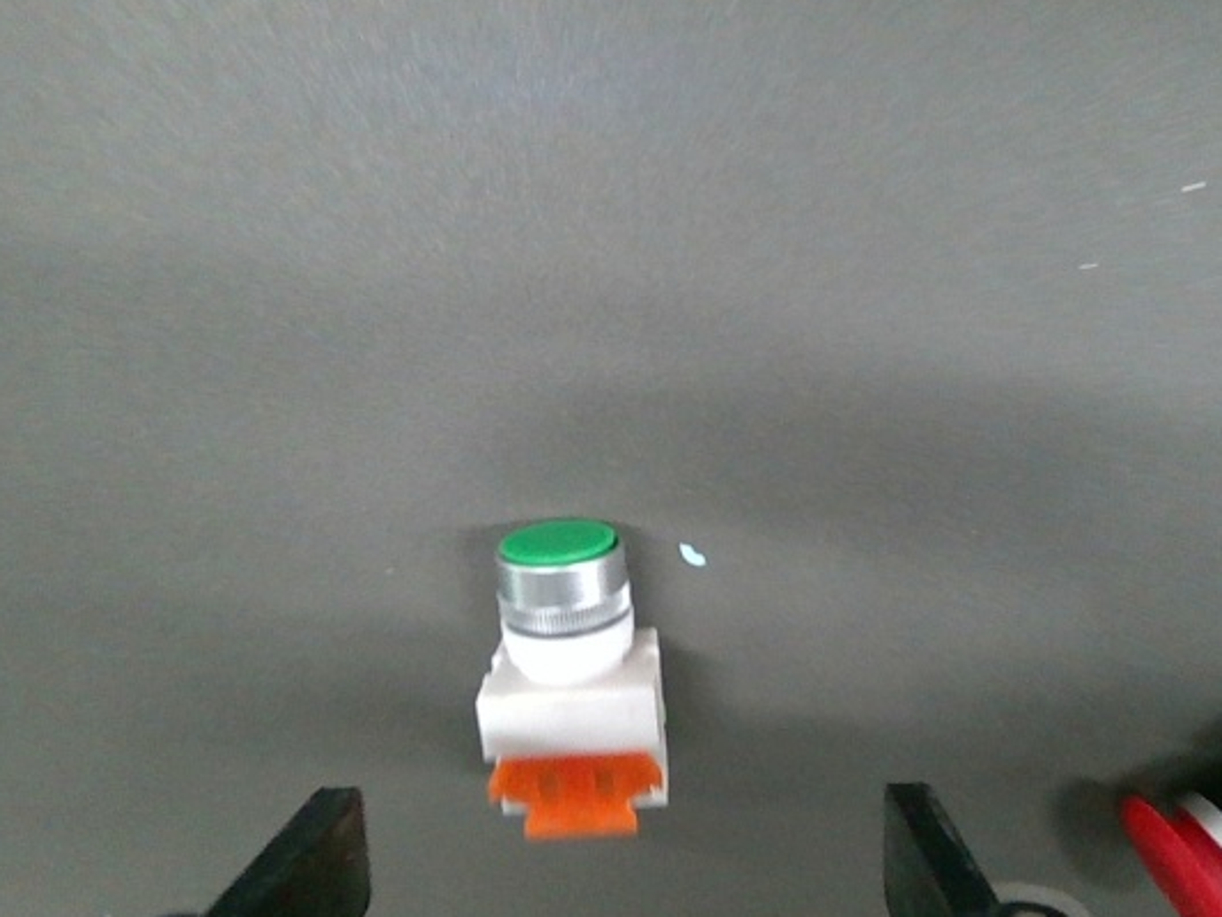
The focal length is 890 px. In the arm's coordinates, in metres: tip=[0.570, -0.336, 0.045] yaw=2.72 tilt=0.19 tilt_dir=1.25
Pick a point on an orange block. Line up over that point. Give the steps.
Orange block: pixel (577, 796)
Spot straight below the gripper: (632, 778)
Offset right in the image ≈ -0.011 m
Offset up in the image ≈ -0.004 m
Image right, in the arm's axes = (cos(yaw), sin(yaw)) = (cos(2.72), sin(2.72)) = (-0.912, 0.409)
Image up, in the arm's axes = (-sin(yaw), cos(yaw)) = (-0.409, -0.912)
Move = offset right · image right + offset up · image up = -0.011 · (-0.912, 0.409) + (-0.004) · (-0.409, -0.912) = (0.012, -0.001) m
New position = tip + move = (0.570, -0.336) + (0.012, -0.001) = (0.582, -0.337) m
Length of the move = √(0.012² + (-0.001)²) = 0.012 m
Lined up before moving (within 0.02 m)? 0.012 < 0.02, so yes
